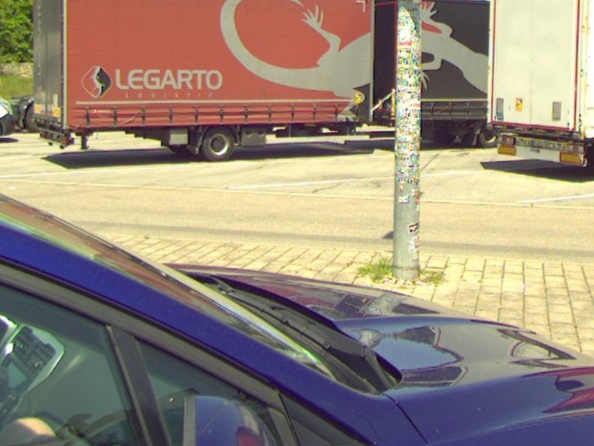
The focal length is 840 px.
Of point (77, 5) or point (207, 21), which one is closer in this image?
point (77, 5)

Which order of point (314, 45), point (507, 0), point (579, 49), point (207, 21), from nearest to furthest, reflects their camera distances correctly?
1. point (579, 49)
2. point (507, 0)
3. point (207, 21)
4. point (314, 45)

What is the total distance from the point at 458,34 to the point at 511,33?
5.34 meters

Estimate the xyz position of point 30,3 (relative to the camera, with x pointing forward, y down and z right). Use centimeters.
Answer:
(1878, -478, -608)

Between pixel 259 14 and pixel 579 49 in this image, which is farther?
pixel 259 14

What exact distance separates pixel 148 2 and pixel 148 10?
175 mm

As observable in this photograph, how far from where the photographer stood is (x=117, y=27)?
57.2 feet

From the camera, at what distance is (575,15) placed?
15461 mm

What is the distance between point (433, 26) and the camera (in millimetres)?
21680

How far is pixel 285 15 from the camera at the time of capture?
19.4 meters

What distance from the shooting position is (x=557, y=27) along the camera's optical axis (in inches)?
622

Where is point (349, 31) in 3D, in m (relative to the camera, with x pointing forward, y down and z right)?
(20.45, -4.54, 1.29)

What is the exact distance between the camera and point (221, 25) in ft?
61.3

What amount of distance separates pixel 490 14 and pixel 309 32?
4569 mm

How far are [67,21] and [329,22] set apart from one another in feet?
21.0

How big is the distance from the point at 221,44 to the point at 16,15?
79.5 feet

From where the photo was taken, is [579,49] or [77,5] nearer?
[579,49]

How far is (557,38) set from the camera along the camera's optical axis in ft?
52.0

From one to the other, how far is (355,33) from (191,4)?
174 inches

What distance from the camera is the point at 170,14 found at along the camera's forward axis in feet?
59.0

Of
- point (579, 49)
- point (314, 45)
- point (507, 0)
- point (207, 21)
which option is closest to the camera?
point (579, 49)

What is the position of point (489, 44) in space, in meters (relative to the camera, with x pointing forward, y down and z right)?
(17.43, -3.61, 4.02)

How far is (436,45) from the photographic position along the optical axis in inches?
864
